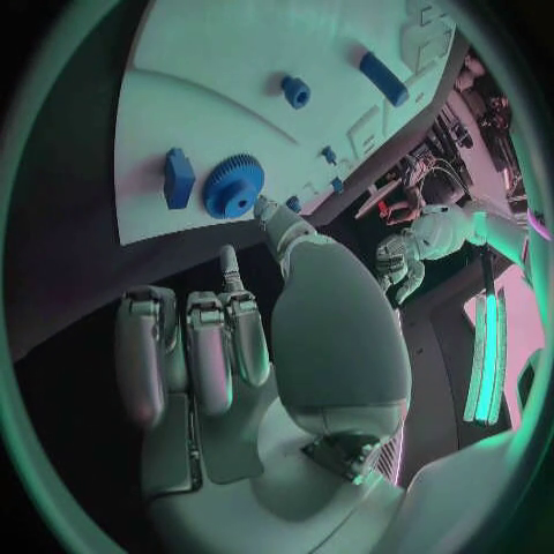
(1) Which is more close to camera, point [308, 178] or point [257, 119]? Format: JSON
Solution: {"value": "point [257, 119]"}
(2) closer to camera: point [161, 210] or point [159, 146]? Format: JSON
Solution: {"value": "point [159, 146]"}
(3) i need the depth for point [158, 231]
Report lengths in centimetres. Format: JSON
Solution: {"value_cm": 12.1}
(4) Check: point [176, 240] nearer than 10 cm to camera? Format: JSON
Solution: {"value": false}
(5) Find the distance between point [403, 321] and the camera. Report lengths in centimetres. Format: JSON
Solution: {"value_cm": 179.6}
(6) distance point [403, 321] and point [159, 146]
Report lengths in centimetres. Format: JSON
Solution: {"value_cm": 270.6}
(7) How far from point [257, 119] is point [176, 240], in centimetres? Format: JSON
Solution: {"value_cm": 13.4}
